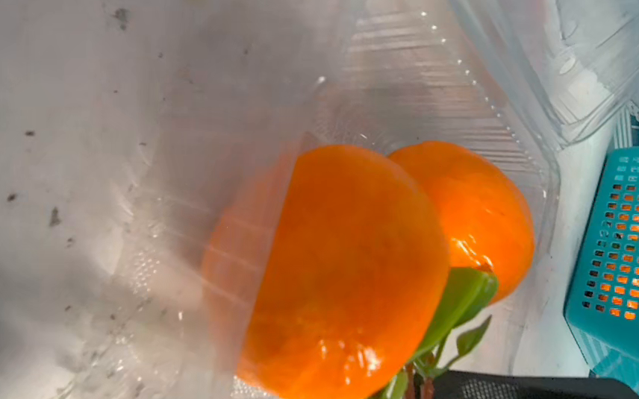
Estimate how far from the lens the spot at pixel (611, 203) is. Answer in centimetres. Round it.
53 cm.
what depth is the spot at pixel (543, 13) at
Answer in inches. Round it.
13 in.
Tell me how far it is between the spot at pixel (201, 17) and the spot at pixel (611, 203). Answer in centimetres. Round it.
54 cm.
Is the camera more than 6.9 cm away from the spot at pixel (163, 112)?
Yes.
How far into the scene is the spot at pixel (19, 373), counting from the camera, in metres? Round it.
0.11 m.
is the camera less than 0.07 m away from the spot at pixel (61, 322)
No.
